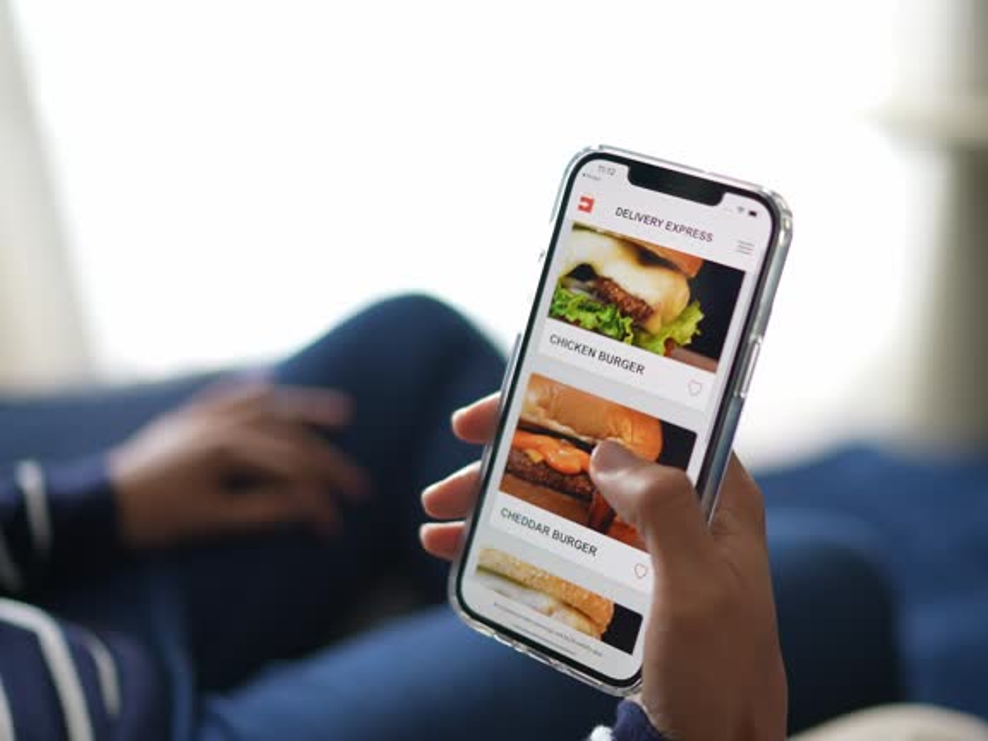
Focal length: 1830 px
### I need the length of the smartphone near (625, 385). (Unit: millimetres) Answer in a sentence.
The length of the smartphone near (625, 385) is about 145mm.

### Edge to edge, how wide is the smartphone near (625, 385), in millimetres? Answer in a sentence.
Edge to edge, the smartphone near (625, 385) spans 65mm.

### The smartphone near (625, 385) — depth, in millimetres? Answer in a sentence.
In camera coordinates, the smartphone near (625, 385) has a depth of 514mm.

